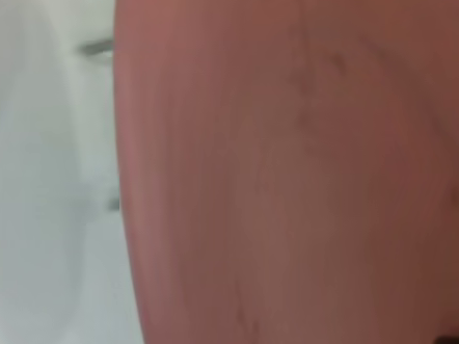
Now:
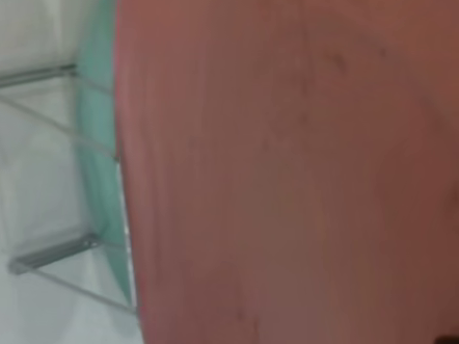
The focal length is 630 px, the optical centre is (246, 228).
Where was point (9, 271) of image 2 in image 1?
[109, 210]
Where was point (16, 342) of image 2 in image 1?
[117, 271]
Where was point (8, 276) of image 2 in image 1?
[108, 215]
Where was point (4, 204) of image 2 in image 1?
[102, 153]
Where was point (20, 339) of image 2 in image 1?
[120, 268]
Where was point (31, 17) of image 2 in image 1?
out of view
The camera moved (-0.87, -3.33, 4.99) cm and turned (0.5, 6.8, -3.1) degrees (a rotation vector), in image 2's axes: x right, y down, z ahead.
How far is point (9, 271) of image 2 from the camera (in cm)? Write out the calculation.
Match in image 1: (109, 210)
Lens distortion: small
Without the rotation = (109, 210) rotated by (-0.5, -6.8, 3.1) degrees = (29, 205)
Parallax in y = 205 - 271 = -66 px
Pixels from centre = 205 - 228 = -23 px
Depth = (focal length * move down - pixels from centre * move ahead) / parallax = (630 * (-3.33) - (-23) * 4.99) / (-66) = (-2097.9 - (-114.77)) / (-66) = -1983.13 / (-66) = 30.0 cm
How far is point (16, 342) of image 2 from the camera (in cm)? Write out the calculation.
Match in image 1: (117, 271)
Lens distortion: small
Without the rotation = (117, 271) rotated by (-0.5, -6.8, 3.1) degrees = (34, 269)
Parallax in y = 269 - 342 = -73 px
Pixels from centre = 269 - 228 = 41 px
Depth = (focal length * move down - pixels from centre * move ahead) / parallax = (630 * (-3.33) - 41 * 4.99) / (-73) = (-2097.9 - 204.59) / (-73) = -2302.49 / (-73) = 31.5 cm
